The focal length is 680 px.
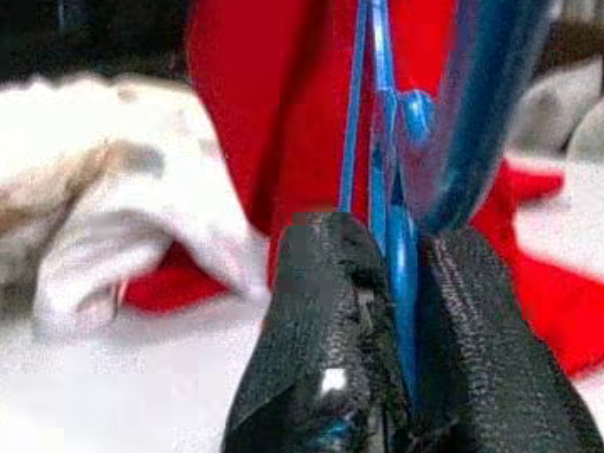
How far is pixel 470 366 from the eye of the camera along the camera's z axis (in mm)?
64

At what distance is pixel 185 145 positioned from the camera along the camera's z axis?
460 millimetres

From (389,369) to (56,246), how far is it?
40.8cm

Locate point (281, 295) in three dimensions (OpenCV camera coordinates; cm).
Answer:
(-0.2, 0.7, 7.3)

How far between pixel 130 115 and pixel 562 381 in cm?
49.6

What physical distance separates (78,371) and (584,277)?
297mm

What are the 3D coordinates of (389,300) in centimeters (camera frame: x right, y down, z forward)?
(1.0, 0.8, 7.5)

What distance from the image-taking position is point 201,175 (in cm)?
43.3

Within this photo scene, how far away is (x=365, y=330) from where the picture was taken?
6.6 cm

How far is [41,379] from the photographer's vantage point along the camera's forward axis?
14.79 inches

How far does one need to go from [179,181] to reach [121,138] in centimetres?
8.3

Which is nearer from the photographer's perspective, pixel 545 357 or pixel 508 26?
pixel 508 26

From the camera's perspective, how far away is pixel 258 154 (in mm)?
288

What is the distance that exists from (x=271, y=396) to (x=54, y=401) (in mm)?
326

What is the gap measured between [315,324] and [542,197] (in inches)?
21.39

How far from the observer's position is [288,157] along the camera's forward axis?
0.918 ft

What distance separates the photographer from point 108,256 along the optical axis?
43.7 centimetres

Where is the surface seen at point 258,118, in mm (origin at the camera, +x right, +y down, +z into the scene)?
(-18, -45, 281)

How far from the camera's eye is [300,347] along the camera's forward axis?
64 millimetres
